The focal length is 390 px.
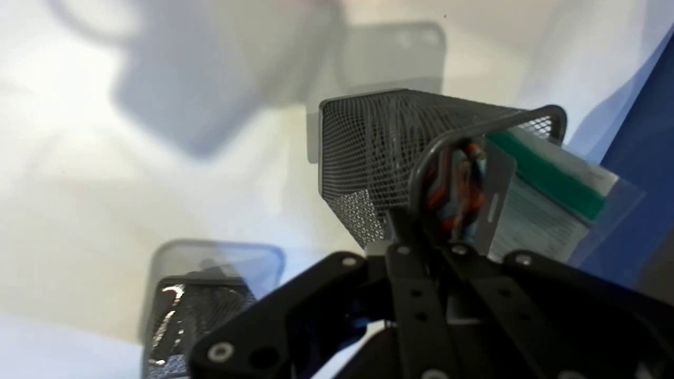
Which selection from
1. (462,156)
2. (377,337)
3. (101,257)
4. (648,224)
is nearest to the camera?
(377,337)

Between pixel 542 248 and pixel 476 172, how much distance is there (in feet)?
0.159

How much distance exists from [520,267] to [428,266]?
0.097 ft

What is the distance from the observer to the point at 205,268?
299 millimetres

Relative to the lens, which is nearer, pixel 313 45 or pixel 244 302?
pixel 313 45

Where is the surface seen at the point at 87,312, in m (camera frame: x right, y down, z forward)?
(-0.179, 0.086, 0.274)

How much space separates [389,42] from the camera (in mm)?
284

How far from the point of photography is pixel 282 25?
9.75 inches

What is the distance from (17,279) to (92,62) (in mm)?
148

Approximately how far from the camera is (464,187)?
6.50 inches

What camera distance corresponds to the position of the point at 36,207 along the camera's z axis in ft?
0.764

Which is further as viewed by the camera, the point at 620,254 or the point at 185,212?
the point at 620,254

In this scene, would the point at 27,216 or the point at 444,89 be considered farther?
the point at 444,89

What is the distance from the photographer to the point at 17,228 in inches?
9.18

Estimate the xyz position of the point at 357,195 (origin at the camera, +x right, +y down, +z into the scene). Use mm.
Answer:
(10, 2, 214)

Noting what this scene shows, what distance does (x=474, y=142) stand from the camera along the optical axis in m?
0.167

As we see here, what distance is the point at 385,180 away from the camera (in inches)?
7.52

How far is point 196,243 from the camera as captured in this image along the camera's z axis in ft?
0.941

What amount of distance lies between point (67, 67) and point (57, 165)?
5.8cm

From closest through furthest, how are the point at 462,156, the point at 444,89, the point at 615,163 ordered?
1. the point at 462,156
2. the point at 444,89
3. the point at 615,163

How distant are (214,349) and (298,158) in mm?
215

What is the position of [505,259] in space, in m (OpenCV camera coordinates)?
(0.053, 0.022, 0.123)

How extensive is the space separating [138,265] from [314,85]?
17.9 centimetres
